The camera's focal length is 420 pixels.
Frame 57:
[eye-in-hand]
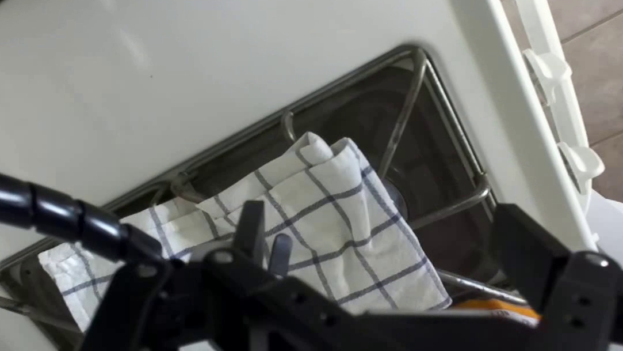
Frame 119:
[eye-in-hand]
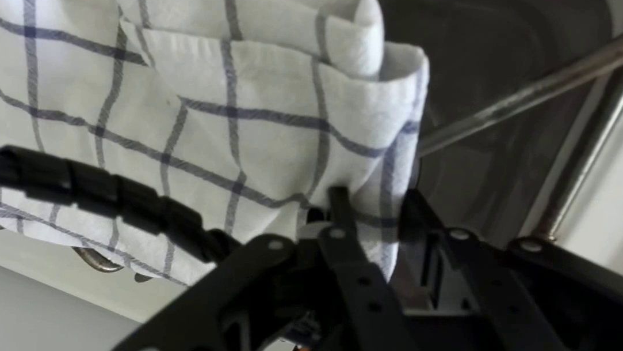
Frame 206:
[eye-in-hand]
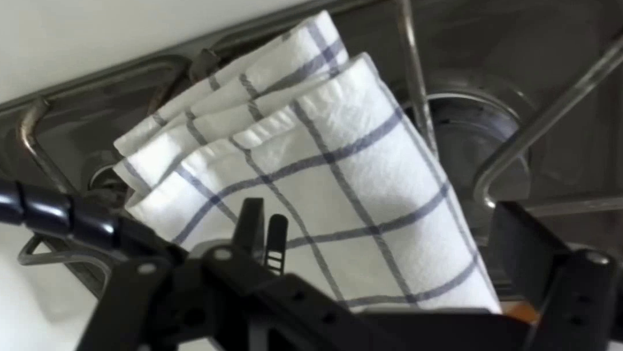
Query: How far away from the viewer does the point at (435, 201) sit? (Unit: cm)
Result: 20
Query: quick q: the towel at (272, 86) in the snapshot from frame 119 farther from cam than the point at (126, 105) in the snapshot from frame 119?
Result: no
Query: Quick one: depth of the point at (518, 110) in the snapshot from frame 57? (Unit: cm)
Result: 30
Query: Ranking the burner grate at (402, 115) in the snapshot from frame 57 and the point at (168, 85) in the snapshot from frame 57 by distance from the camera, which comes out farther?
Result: point at (168, 85) in the snapshot from frame 57
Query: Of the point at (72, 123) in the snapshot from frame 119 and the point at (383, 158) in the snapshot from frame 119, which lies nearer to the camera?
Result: point at (383, 158) in the snapshot from frame 119
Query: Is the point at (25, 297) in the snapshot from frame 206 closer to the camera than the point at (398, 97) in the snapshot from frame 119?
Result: no
